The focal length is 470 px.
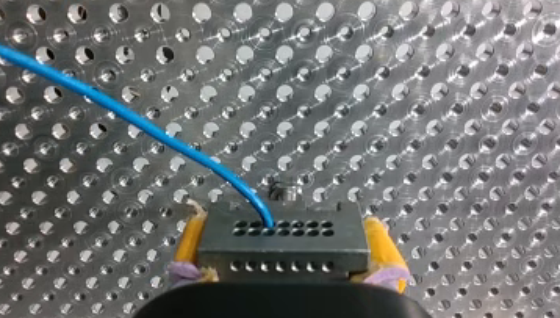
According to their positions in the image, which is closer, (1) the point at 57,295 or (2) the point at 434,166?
(2) the point at 434,166

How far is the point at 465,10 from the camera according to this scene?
0.226 meters

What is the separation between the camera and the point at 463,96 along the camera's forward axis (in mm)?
242

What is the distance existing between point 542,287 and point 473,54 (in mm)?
156

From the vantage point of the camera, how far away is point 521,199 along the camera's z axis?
26.6 centimetres

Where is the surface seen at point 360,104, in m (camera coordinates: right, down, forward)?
(0.042, -0.028, 0.243)

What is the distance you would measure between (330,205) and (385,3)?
11.1cm

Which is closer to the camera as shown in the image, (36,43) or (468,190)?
(36,43)

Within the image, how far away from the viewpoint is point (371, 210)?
270mm

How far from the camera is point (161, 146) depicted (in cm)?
25.4

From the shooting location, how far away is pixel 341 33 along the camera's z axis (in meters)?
0.233

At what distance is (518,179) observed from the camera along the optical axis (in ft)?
0.856

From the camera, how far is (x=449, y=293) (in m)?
0.291

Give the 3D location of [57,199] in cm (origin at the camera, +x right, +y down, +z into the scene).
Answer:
(-12.6, 2.3, 26.6)

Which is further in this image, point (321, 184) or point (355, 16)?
point (321, 184)

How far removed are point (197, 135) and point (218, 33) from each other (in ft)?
0.179

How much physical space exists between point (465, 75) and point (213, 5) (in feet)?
0.424
